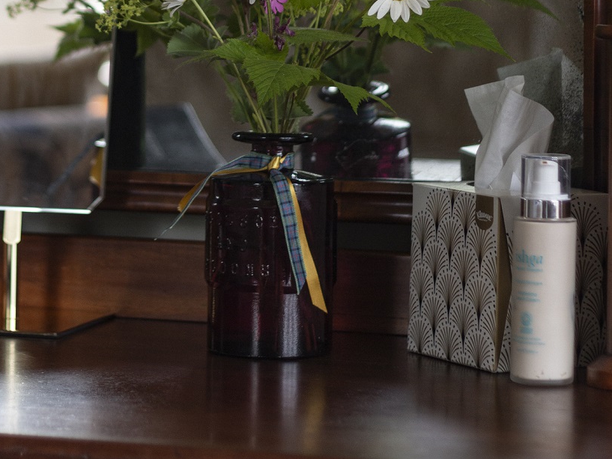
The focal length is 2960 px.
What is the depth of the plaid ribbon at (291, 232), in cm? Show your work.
Edges: (172, 223), (327, 312)
Real size ≈ 12.2 cm
Apparent size = √((327 - 172)² + (312 - 223)²) = 179 px
Distance from the camera = focal length × real size / apparent size = 2960 × 12.2 / 179 = 201.7 cm
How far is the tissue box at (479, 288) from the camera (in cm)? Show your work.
Edges: (409, 276), (604, 276)
Real size ≈ 13.3 cm
Apparent size = 604 - 409 = 195 px
Distance from the camera = focal length × real size / apparent size = 2960 × 13.3 / 195 = 201.9 cm
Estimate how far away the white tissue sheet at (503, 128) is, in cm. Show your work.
Edges: (512, 76), (512, 196)
Real size ≈ 8.3 cm
Apparent size = 196 - 76 = 120 px
Distance from the camera = focal length × real size / apparent size = 2960 × 8.3 / 120 = 204.7 cm
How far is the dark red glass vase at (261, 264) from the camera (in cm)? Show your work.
Edges: (270, 132), (270, 357)
Real size ≈ 15.4 cm
Apparent size = 357 - 132 = 225 px
Distance from the camera = focal length × real size / apparent size = 2960 × 15.4 / 225 = 202.6 cm
